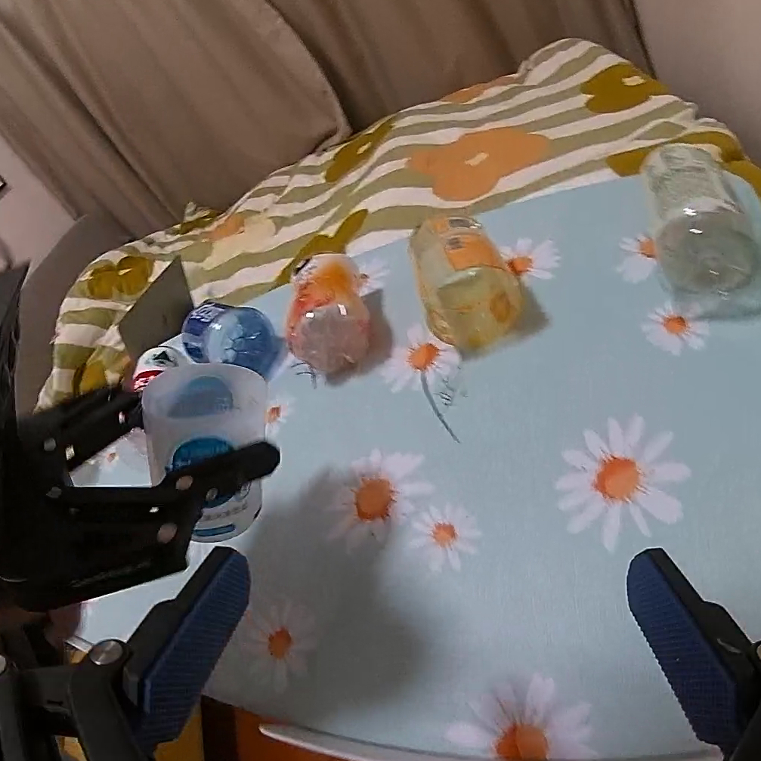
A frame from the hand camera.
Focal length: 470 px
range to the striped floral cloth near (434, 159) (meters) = 0.845
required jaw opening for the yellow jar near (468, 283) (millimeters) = 57
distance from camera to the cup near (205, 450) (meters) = 0.188
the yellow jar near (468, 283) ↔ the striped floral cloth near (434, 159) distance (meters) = 0.754
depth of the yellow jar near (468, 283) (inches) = 9.9
